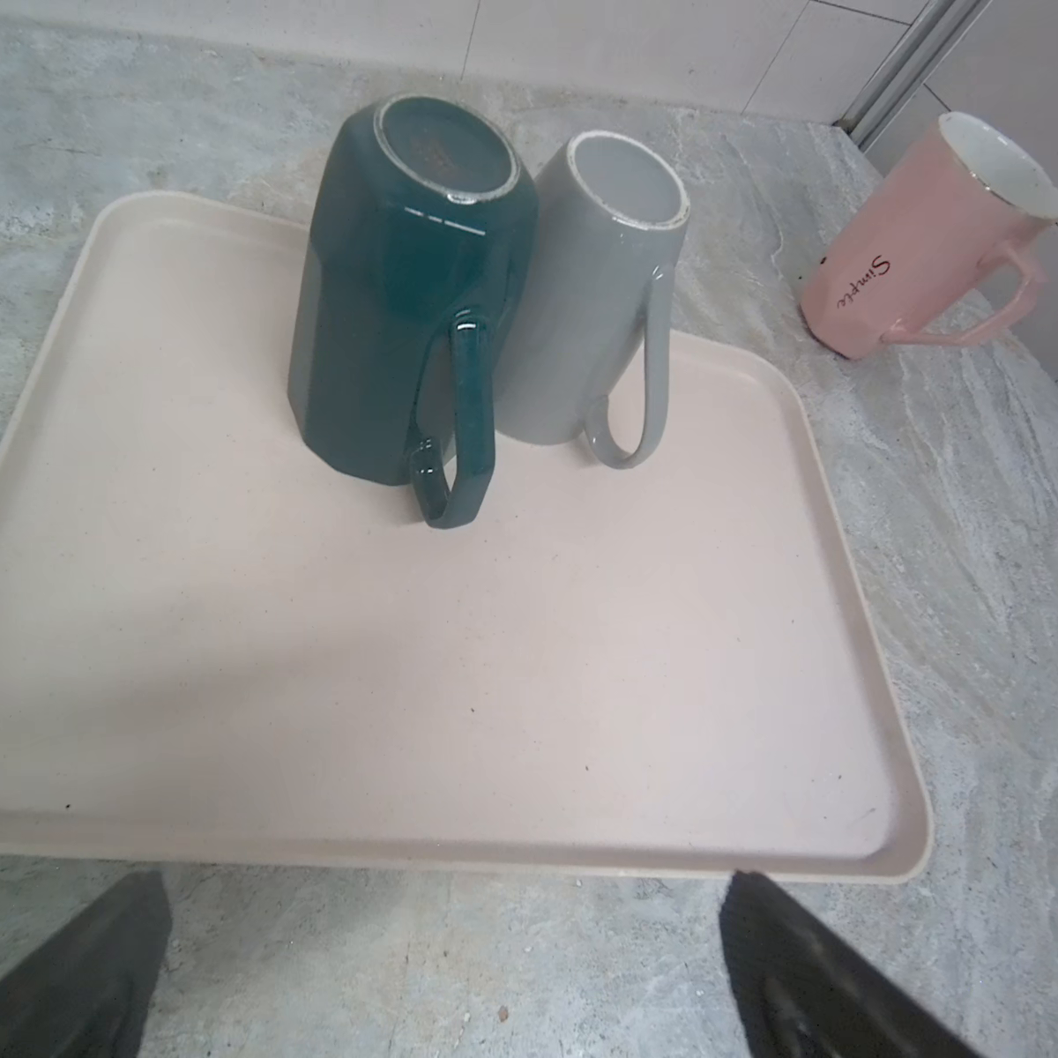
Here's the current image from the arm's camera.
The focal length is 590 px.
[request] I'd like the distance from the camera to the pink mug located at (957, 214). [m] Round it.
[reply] roughly 0.32 metres
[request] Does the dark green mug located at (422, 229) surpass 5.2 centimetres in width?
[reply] yes
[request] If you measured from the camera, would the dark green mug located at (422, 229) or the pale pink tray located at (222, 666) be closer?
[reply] the dark green mug
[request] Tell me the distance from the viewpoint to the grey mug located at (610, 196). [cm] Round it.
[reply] roughly 22 centimetres
